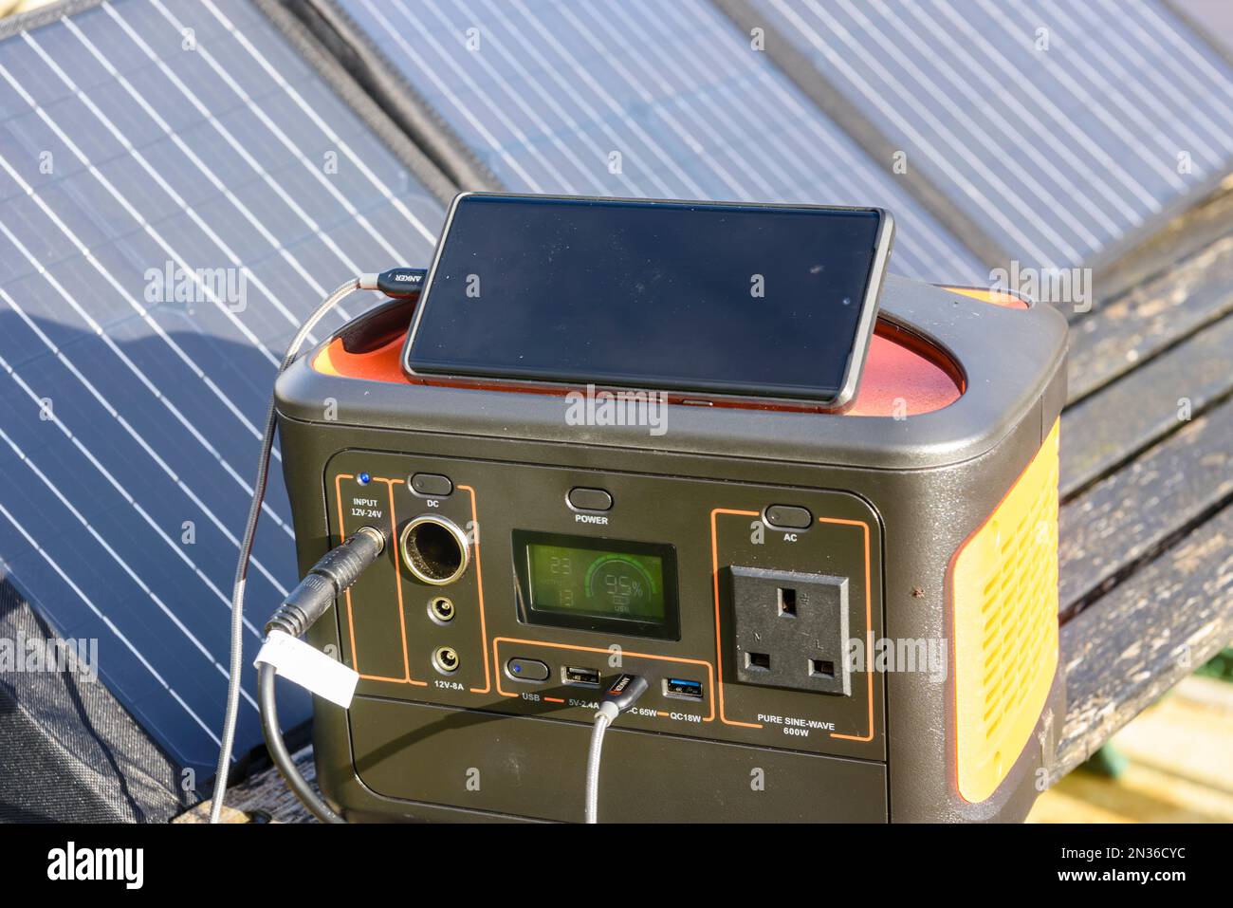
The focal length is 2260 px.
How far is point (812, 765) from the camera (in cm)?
81.7
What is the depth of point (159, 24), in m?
1.203
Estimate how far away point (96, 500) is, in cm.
99.2
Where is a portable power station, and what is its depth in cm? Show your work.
Pixel: (694, 584)
Edges: (306, 566), (1052, 572)
Size in the image = √((1052 - 306)² + (572 - 566)²) = 746 px
Actual size ≈ 27.0 cm
Depth = focal length · actual size / size in the image = 2260 · 27.0 / 746 = 81.8 cm
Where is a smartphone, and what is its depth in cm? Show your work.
Pixel: (654, 296)
Edges: (422, 296), (876, 300)
Size in the image = √((876 - 422)² + (300 - 296)²) = 454 px
Actual size ≈ 16.4 cm
Depth = focal length · actual size / size in the image = 2260 · 16.4 / 454 = 81.6 cm
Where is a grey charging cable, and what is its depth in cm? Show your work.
Pixel: (362, 283)
Edges: (210, 821), (353, 278)
Size in the image = √((353 - 210)² + (821 - 278)²) = 562 px
Actual size ≈ 21.8 cm
Depth = focal length · actual size / size in the image = 2260 · 21.8 / 562 = 87.7 cm
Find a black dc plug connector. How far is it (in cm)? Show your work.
Pixel: (327, 582)
Edges: (266, 634), (380, 530)
Size in the image = √((380 - 266)² + (634 - 530)²) = 154 px
Actual size ≈ 5.6 cm
Depth = focal length · actual size / size in the image = 2260 · 5.6 / 154 = 82.2 cm
